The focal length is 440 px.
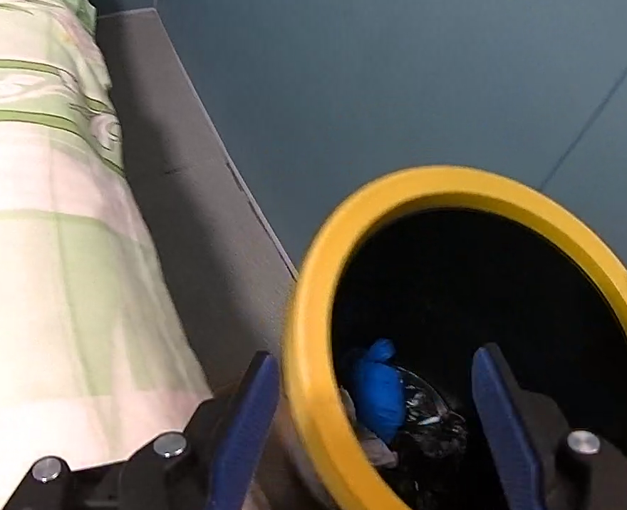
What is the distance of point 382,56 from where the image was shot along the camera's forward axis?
47.9 centimetres

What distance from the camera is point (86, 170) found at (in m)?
0.292

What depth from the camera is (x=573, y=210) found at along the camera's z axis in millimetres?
327

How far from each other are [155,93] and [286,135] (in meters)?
0.591

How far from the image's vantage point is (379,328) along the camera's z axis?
1.341 ft

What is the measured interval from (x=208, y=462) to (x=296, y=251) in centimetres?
77.5

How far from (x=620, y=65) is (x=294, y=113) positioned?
52.8 cm

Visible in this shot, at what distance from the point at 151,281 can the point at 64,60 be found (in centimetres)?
25.6

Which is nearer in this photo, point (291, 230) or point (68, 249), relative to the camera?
point (68, 249)

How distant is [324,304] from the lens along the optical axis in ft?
0.681

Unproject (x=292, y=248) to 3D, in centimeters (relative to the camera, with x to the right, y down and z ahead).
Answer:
(-4.1, -1.2, 86.0)

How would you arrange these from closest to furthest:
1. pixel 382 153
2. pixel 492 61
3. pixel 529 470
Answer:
1. pixel 529 470
2. pixel 492 61
3. pixel 382 153

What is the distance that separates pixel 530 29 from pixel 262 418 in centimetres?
36.5

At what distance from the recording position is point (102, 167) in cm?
32.7

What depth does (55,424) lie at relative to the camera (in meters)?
0.168

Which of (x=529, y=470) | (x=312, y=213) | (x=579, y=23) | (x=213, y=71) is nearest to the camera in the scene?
(x=529, y=470)

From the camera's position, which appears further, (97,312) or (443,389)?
(443,389)

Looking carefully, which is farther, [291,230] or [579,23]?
[291,230]

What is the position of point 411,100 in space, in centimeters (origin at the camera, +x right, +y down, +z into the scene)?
(10.7, -17.4, 46.2)

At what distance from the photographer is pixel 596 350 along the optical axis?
28.9 centimetres

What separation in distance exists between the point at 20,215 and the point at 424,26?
40.8 centimetres

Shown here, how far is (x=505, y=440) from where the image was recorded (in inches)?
3.22

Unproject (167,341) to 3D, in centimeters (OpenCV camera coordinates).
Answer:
(-9.2, 5.3, 26.0)
